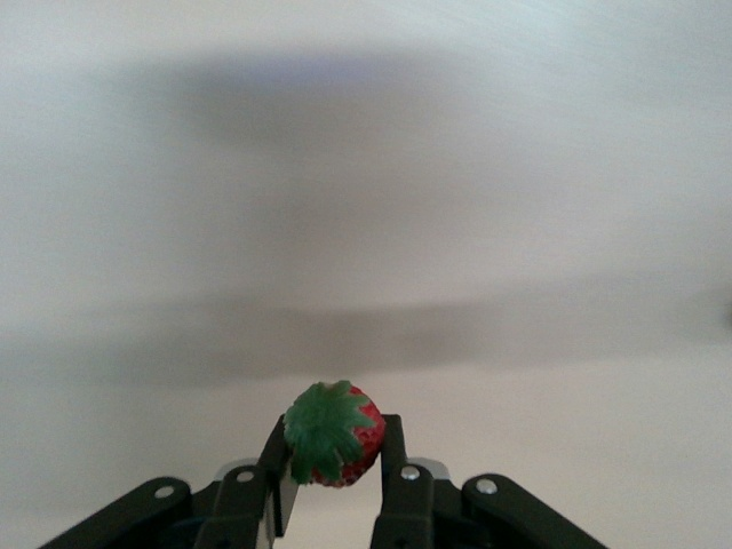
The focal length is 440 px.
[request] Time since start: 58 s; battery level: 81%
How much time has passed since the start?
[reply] 58 s
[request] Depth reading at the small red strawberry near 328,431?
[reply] ~5.3 in
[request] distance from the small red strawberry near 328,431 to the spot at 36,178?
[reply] ~6.6 in
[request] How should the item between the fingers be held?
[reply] Gently, without squeezing hard
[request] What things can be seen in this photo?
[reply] A strawberry, gripper fingers, a pale surface
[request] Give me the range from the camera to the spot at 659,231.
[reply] ~7.0 in
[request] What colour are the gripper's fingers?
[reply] The gripper's fingers are black.
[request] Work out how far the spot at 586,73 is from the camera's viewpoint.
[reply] ~6.1 in
